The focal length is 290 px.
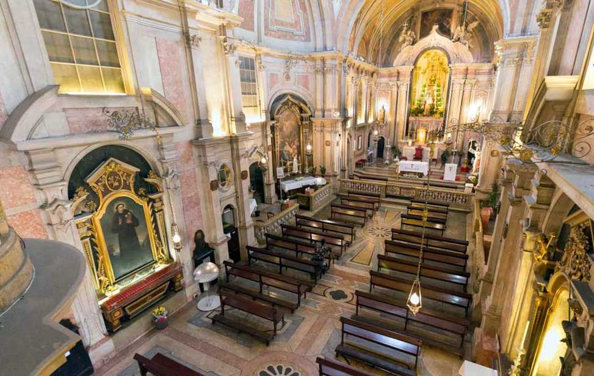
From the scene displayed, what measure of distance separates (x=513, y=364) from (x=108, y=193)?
8984 mm

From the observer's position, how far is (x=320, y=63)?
17.1 metres

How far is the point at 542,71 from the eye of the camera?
5.68 metres

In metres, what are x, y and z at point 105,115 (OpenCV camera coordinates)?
(-4.35, -1.65, 6.58)

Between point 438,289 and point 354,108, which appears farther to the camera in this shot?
point 354,108

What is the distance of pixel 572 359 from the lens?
3.30 metres

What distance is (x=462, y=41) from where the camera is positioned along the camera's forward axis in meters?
22.1

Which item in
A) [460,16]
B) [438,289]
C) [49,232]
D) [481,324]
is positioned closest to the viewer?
[49,232]

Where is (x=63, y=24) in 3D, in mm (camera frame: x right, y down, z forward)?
(-4810, -3362, 5965)

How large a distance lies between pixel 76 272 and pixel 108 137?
5.49 meters

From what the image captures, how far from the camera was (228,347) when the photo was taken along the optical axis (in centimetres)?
748

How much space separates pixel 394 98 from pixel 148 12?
75.2ft

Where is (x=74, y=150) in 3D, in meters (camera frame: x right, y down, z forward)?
(-4.65, -0.78, 6.05)

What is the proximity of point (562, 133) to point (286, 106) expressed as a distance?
556 inches

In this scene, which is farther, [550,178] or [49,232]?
[49,232]

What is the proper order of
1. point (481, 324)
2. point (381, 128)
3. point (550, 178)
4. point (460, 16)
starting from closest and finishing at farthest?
point (550, 178)
point (481, 324)
point (460, 16)
point (381, 128)

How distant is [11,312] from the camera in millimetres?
1634

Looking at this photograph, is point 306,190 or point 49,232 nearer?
point 49,232

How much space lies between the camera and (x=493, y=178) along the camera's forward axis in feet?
49.9

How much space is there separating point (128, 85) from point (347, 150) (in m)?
16.5

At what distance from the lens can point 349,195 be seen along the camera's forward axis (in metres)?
16.8

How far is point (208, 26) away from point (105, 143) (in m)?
4.88

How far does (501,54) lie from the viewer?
1387cm
